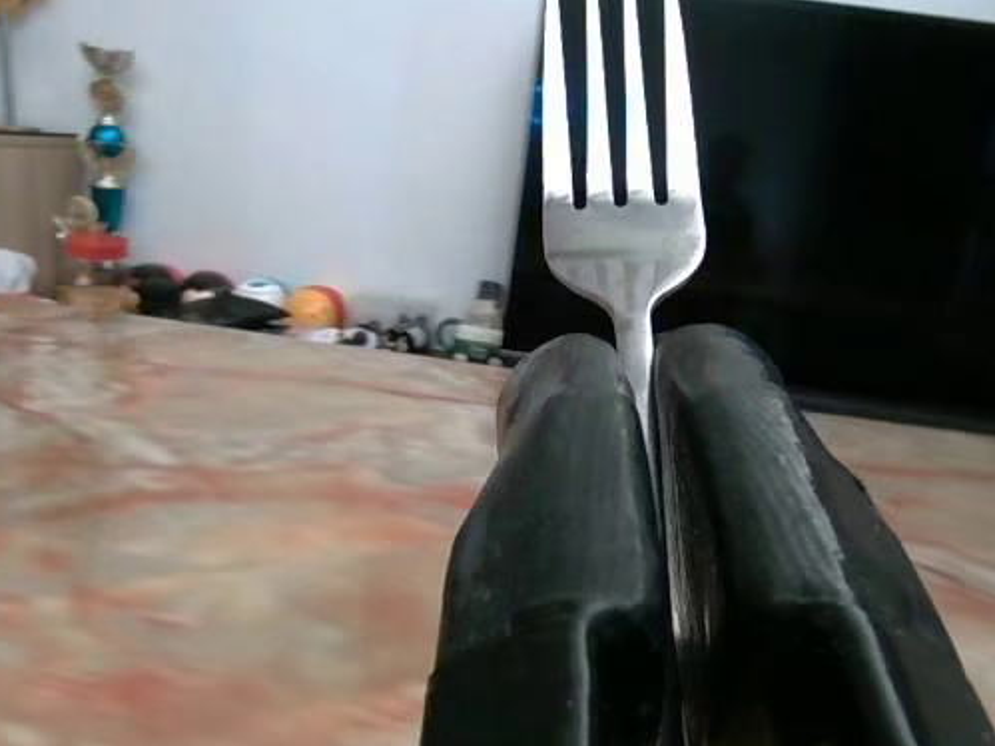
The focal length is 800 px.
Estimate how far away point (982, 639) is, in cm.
49.5
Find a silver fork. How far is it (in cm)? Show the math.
Pixel: (627, 256)
Opposite edges: (545, 216), (702, 216)
Size in pixels = 702 - 545 = 157 px
Physical size ≈ 2.3 cm
Distance = focal length · physical size / size in pixels = 800 · 2.3 / 157 = 11.7 cm
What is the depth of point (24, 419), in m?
0.635
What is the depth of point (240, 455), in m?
0.623
